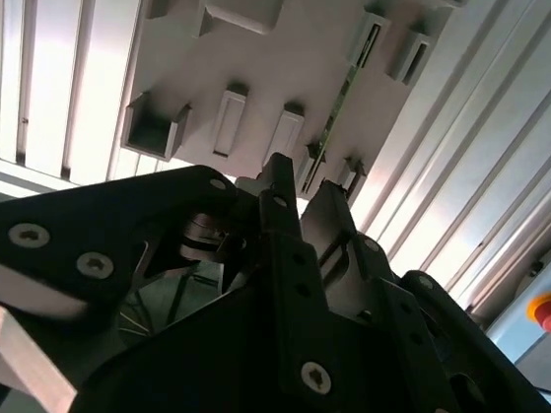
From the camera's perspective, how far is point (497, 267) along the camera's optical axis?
399 millimetres

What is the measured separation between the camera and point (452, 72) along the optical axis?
303 millimetres

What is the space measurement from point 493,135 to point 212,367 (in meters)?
0.338

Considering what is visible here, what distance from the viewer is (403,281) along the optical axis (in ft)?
0.401

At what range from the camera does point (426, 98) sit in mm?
314

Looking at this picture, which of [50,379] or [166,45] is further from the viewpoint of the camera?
[166,45]

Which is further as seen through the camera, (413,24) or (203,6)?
(413,24)

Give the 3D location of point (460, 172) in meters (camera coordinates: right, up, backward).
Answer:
(0.165, 0.031, -0.346)

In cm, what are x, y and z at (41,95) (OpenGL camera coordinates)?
(-19.2, 9.1, -31.8)

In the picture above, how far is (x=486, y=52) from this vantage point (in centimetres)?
29.6

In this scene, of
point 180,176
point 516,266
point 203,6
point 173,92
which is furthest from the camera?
point 516,266

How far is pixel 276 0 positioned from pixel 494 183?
28.6 cm

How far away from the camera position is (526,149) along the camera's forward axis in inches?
13.13

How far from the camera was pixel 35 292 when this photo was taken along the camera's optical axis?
66 mm

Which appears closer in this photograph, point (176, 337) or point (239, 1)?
point (176, 337)

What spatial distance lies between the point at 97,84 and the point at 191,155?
93mm

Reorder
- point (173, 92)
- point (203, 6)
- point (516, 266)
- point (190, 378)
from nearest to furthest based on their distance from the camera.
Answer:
point (190, 378), point (203, 6), point (173, 92), point (516, 266)

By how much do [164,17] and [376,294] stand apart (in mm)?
264

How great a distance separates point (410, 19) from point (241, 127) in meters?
0.149

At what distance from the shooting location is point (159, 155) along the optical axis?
295mm

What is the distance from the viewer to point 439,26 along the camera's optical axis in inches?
11.10

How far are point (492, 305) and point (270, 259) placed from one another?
0.422 meters

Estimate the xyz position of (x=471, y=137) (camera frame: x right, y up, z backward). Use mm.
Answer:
(167, 59, -330)
